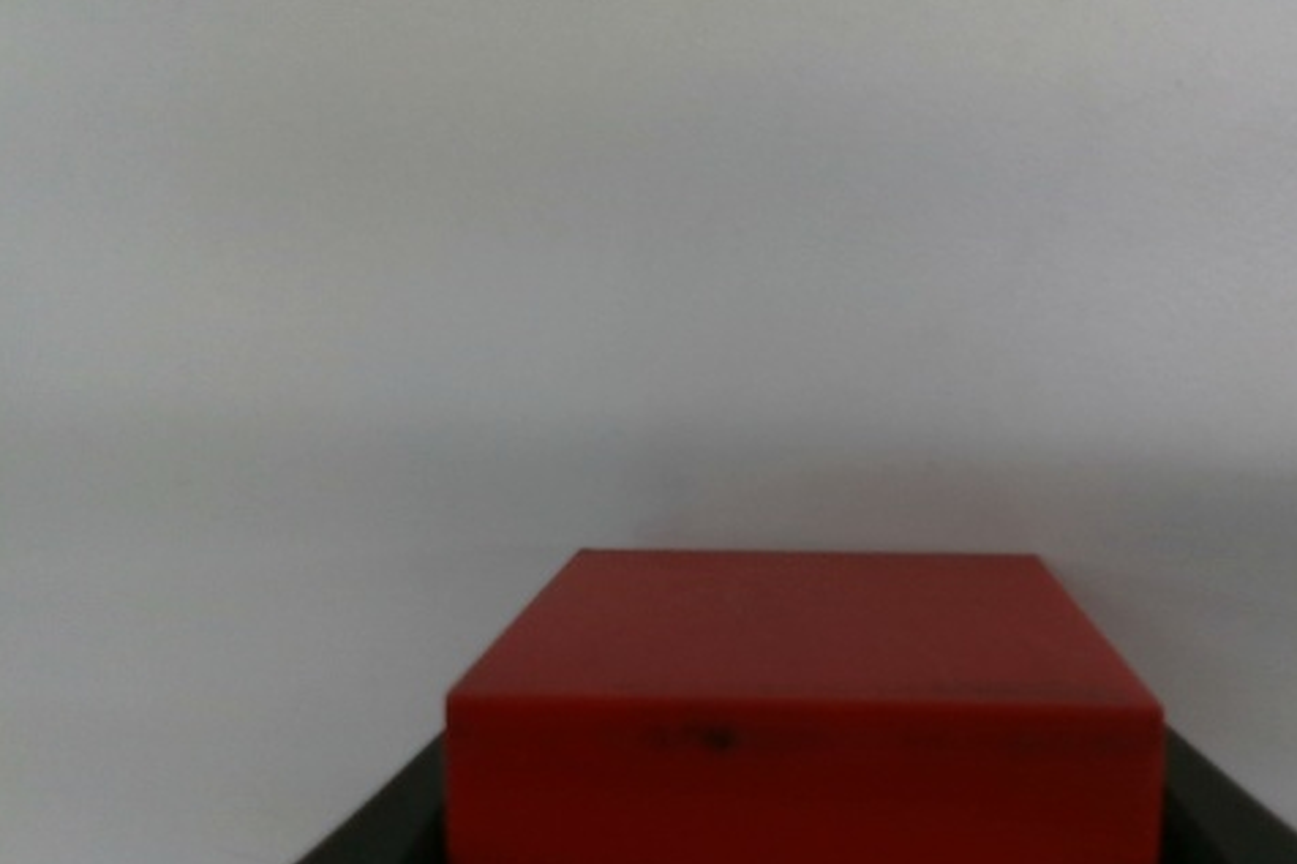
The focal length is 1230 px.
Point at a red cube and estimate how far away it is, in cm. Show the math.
Location: (805, 750)
Edge pixels: (445, 756), (1162, 756)
Size in the image = 1162 - 445 = 717 px
Actual size ≈ 5.5 cm
Distance from the camera = focal length · actual size / size in the image = 1230 · 5.5 / 717 = 9.4 cm
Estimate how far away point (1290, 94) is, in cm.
12.2
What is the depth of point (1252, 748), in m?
0.13
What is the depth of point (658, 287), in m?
0.14
